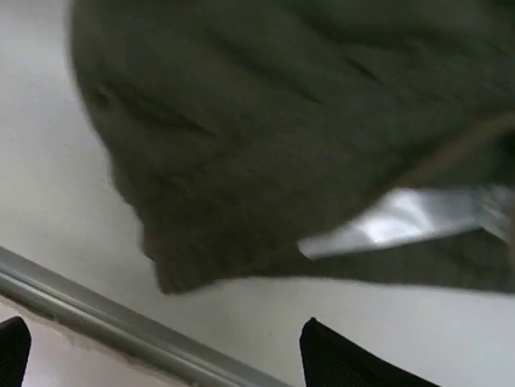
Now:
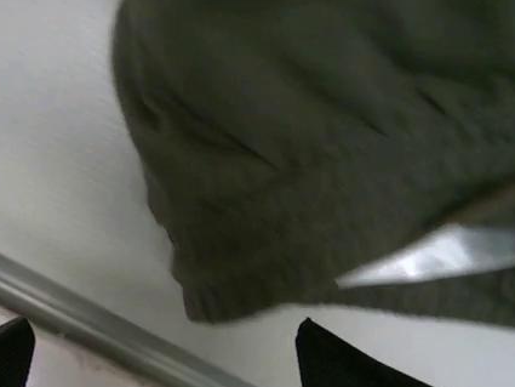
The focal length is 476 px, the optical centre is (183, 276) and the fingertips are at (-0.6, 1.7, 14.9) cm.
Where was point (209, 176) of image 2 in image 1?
[158, 152]
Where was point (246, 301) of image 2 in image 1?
[207, 272]
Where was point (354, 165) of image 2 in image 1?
[295, 135]
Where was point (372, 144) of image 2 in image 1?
[311, 114]
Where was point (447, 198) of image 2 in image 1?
[391, 162]
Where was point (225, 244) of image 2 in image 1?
[182, 218]
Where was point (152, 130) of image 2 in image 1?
[107, 114]
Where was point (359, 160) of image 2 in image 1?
[300, 130]
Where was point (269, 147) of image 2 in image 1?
[211, 121]
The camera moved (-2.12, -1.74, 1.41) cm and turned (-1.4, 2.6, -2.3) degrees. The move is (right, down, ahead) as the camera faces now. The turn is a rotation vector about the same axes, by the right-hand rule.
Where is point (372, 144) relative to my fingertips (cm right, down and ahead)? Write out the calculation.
Same point in image 1: (311, 114)
Lens distortion: small
Without the rotation = (311, 114) rotated by (1.4, -2.6, 2.3) degrees = (296, 108)
Parallax in x = 296 - 372 = -76 px
Pixels from centre = 296 - 183 = 113 px
Depth = (focal length * move right - pixels from centre * move ahead) / parallax = (476 * (-2.12) - 113 * 1.41) / (-76) = (-1009.12 - 159.33) / (-76) = -1168.45 / (-76) = 15.4 cm
Right of the camera = (x - centre x) * depth / focal length = (372 - 183) * 15.4 / 476 = 6.1 cm
Down from the camera = (y - centre y) * depth / focal length = (144 - 276) * 15.4 / 476 = -4.3 cm
From the fingertips = (right, down, depth) - fingertips = (6.1, -4.3, 15.4) - (-0.6, 1.7, 14.9) = (6.7, -6.0, 0.5) cm
If I closed now, would that point be between the fingertips? no
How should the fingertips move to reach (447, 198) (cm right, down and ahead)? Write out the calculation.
Same point in image 1: (391, 162)
Lens distortion: small
Without the rotation = (391, 162) rotated by (1.4, -2.6, 2.3) degrees = (371, 160)
Parallax in x = 371 - 447 = -76 px
Pixels from centre = 371 - 183 = 188 px
Depth = (focal length * move right - pixels from centre * move ahead) / parallax = (476 * (-2.12) - 188 * 1.41) / (-76) = (-1009.12 - 265.08) / (-76) = -1274.2 / (-76) = 16.8 cm
Right of the camera = (x - centre x) * depth / focal length = (447 - 183) * 16.8 / 476 = 9.3 cm
Down from the camera = (y - centre y) * depth / focal length = (198 - 276) * 16.8 / 476 = -2.8 cm
From the fingertips = (right, down, depth) - fingertips = (9.3, -2.8, 16.8) - (-0.6, 1.7, 14.9) = (9.9, -4.5, 1.9) cm
If I closed now, would that point be between the fingertips? no
